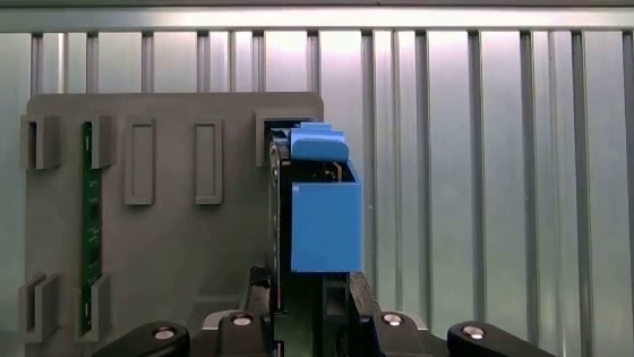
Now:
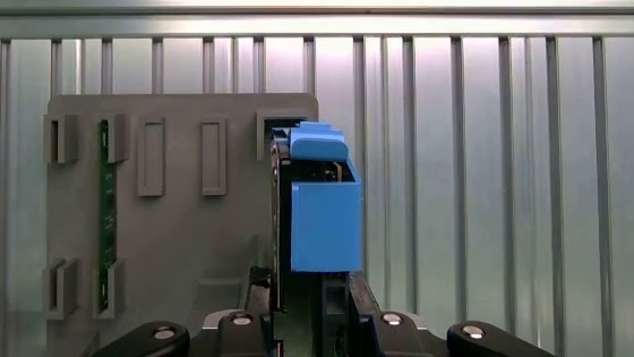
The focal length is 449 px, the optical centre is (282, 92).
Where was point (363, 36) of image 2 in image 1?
[373, 30]
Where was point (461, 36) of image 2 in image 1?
[479, 30]
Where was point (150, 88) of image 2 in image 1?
[139, 87]
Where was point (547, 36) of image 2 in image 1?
[572, 30]
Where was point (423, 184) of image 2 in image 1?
[438, 191]
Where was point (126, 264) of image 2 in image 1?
[112, 280]
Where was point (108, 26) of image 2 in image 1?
[93, 19]
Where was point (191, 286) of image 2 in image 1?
[185, 303]
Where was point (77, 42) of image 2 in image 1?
[60, 36]
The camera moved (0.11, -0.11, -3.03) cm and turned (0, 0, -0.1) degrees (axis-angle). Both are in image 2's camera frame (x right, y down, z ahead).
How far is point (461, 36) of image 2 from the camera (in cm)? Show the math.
Match in image 1: (479, 30)
Lens distortion: small
Without the rotation = (479, 30) rotated by (0, 0, 0.1) degrees = (479, 30)
Shift in x = 479 - 461 = 18 px
Pixels from centre = 479 - 282 = 197 px
Depth = (focal length · move right - pixels from centre · move ahead) / shift = (449 · 0.11 - 197 · (-3.03)) / 18 = (49.39 - (-596.91)) / 18 = 646.3 / 18 = 35.9 cm
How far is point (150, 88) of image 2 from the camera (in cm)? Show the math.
Match in image 1: (139, 87)
Lens distortion: small
Without the rotation = (139, 87) rotated by (0, 0, 0.1) degrees = (139, 87)
Shift in x = 139 - 150 = -11 px
Pixels from centre = 139 - 282 = -143 px
Depth = (focal length · move right - pixels from centre · move ahead) / shift = (449 · 0.11 - (-143) · (-3.03)) / (-11) = (49.39 - 433.29) / (-11) = -383.9 / (-11) = 34.9 cm
